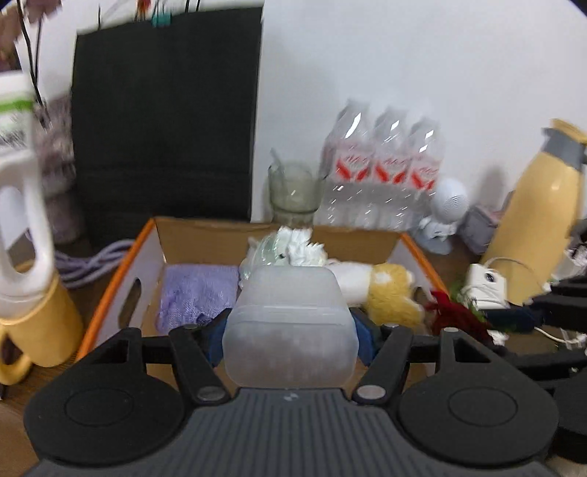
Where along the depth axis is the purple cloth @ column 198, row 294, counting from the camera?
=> 0.289 m
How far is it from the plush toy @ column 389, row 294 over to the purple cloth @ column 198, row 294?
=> 0.207 m
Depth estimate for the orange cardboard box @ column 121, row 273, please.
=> 0.225 m
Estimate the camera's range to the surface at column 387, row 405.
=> 0.055 m
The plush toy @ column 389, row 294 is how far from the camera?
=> 0.276 m
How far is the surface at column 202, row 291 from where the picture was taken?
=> 0.296 m
